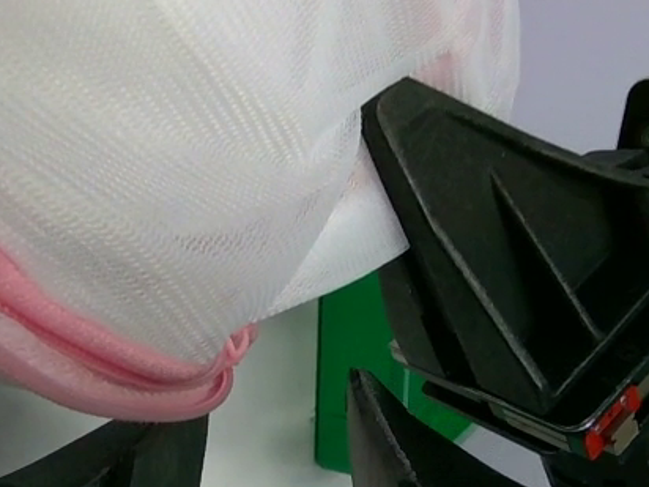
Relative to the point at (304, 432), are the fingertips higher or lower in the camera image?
higher
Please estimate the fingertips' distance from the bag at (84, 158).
84 mm
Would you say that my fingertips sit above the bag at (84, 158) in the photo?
no
